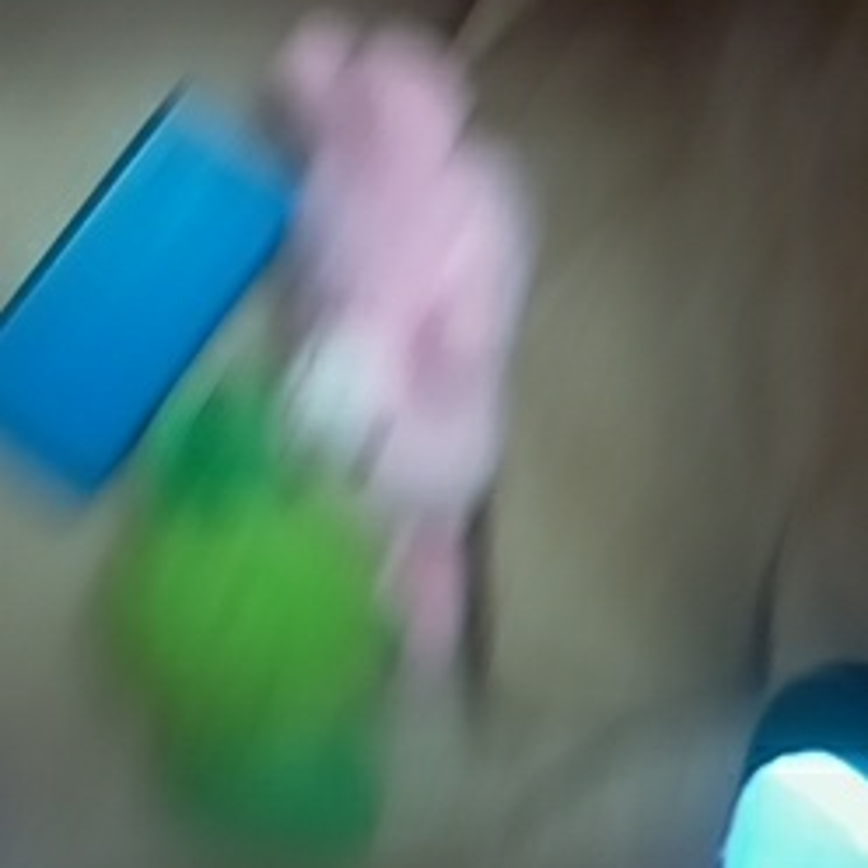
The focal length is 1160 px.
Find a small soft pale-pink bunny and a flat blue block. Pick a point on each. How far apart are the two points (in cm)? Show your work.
Small soft pale-pink bunny: pixel (407, 267), depth ≈ 18.5 cm
Flat blue block: pixel (117, 292), depth ≈ 19.5 cm
Gap in the image plane ≈ 4.8 cm
Depth gap = 19.5 - 18.5 = 1.0 cm
Straight-line distance = sqrt(gap in the image plane^2 + depth gap^2) = sqrt(4.8^2 + 1.0^2) = 4.9 cm
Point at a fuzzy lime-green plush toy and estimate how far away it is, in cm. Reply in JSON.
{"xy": [236, 645], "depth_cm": 18.1}
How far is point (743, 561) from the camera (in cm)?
21.8
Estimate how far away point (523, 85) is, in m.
0.218
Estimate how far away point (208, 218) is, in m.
0.196
